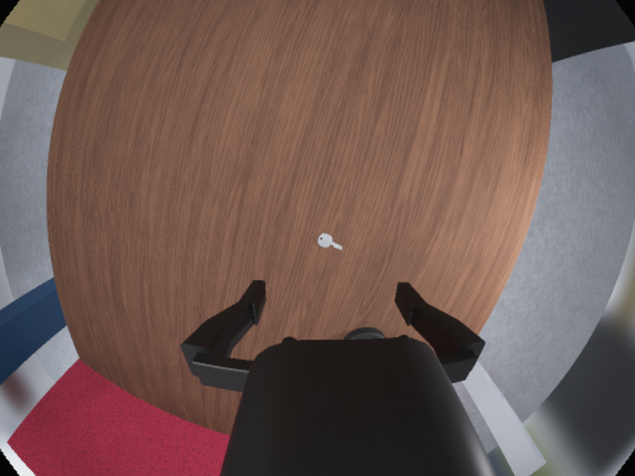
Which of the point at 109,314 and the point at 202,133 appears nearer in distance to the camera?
the point at 202,133

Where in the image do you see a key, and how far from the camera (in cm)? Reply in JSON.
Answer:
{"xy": [328, 241], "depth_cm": 36.2}

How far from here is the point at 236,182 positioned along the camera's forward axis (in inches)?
13.33

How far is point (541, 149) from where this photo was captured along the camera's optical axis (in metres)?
0.315

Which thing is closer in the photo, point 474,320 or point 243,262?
point 243,262

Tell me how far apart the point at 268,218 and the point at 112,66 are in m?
0.483

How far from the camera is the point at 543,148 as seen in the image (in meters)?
0.314

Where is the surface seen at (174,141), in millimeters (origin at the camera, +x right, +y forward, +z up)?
(-234, 317, 157)

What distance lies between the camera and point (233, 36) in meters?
0.270

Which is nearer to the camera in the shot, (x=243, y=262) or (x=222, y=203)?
(x=222, y=203)

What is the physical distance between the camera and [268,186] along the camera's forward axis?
1.119 feet

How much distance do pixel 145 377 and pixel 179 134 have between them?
25.55 inches

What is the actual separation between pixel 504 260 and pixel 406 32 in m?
0.467

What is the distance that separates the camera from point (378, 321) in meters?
0.408

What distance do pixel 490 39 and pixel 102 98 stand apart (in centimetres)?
78.7

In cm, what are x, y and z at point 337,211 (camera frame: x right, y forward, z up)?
(3.1, 35.2, 4.0)

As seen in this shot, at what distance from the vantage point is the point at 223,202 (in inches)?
13.64

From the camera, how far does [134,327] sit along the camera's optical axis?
1.377ft
